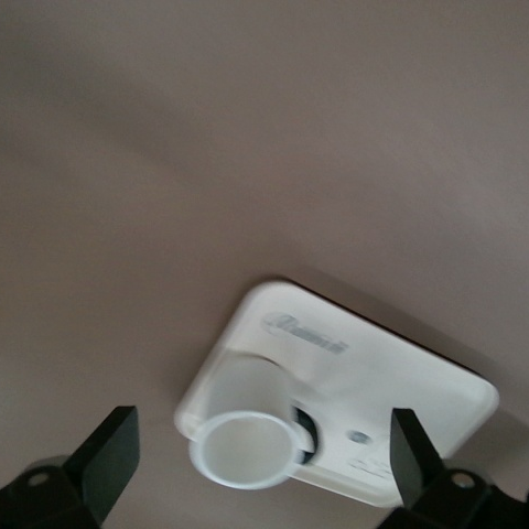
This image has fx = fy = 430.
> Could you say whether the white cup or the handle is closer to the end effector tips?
The white cup.
